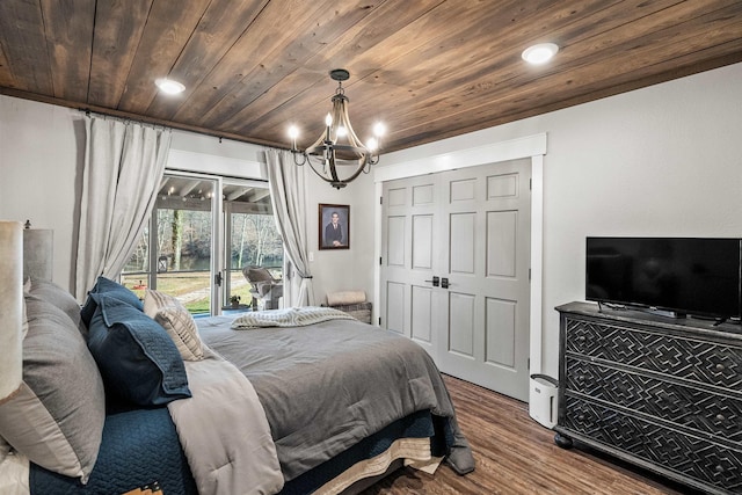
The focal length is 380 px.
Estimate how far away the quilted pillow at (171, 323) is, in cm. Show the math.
Edge pixels: (147, 289), (203, 358)
True size ≈ 43.9 cm
Size in pixels = √((203 − 147)² + (358 − 289)²) = 89 px
Distance = focal length × true size ÷ size in pixels = 380 × 43.9 ÷ 89 = 187.4 cm
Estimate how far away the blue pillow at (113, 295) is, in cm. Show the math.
Edge pixels: (81, 318), (141, 299)
True size ≈ 37.0 cm
Size in pixels = √((141 − 81)² + (318 − 299)²) = 63 px
Distance = focal length × true size ÷ size in pixels = 380 × 37.0 ÷ 63 = 223.2 cm
